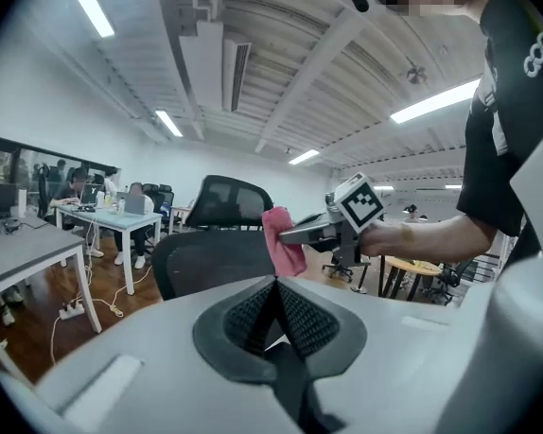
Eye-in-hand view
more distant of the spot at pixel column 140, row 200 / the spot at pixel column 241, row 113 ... the spot at pixel column 241, row 113
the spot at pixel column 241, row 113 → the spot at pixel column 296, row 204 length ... 2.91 meters
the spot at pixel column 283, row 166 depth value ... 4.15 meters
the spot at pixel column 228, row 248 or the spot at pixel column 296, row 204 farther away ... the spot at pixel column 296, row 204
